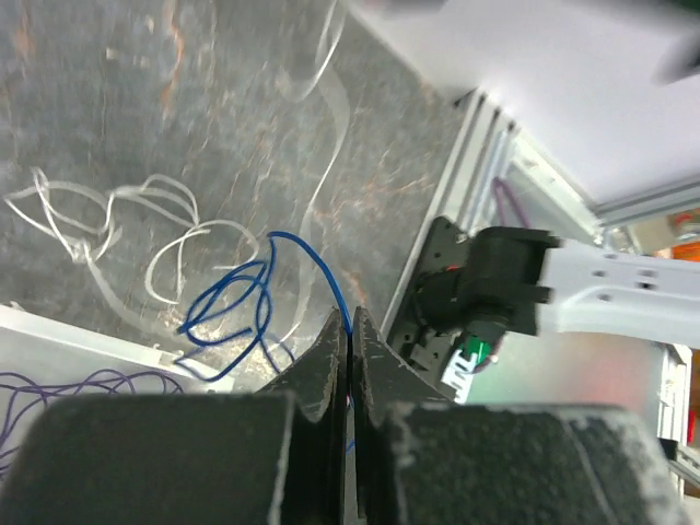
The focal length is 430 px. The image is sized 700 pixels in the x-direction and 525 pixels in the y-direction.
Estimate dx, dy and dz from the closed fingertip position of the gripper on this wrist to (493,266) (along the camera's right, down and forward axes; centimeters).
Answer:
(11.2, -1.7, 19.2)

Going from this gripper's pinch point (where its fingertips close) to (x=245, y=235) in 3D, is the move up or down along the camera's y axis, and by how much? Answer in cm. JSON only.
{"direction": "up", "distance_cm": 4.4}

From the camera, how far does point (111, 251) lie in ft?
1.04

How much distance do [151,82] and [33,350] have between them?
0.741 ft

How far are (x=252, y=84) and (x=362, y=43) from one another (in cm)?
15.7

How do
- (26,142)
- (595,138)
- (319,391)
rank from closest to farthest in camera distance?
(319,391), (26,142), (595,138)

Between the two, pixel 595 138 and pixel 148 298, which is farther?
pixel 595 138

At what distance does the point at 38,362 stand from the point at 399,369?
291 mm

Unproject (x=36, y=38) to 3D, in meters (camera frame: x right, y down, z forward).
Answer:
(-0.240, -0.168, 0.318)

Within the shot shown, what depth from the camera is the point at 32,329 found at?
0.22 m

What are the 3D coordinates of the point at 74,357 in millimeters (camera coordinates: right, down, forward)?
(-191, 63, 288)

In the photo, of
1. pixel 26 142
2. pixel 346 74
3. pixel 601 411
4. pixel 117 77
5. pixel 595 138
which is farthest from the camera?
pixel 595 138

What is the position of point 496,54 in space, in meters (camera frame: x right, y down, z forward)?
(0.170, -0.256, 0.521)

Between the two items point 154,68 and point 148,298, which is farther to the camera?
point 154,68

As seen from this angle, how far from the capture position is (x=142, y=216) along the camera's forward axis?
1.091ft

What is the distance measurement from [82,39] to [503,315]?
0.40m

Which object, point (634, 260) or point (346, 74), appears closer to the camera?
point (634, 260)

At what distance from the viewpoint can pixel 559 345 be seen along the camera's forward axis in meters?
0.56

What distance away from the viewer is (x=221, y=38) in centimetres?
39.6

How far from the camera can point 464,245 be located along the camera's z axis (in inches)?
19.43

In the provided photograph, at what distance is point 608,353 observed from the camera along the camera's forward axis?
0.62 meters

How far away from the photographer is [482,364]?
19.12 inches

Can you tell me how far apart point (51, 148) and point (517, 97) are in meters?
0.52

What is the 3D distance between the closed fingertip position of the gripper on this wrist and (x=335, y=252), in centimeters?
26.9

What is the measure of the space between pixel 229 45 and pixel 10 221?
9.36 inches

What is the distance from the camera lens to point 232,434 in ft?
0.10

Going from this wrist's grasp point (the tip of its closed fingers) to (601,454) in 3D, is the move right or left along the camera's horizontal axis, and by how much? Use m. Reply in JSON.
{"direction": "right", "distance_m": 0.020}
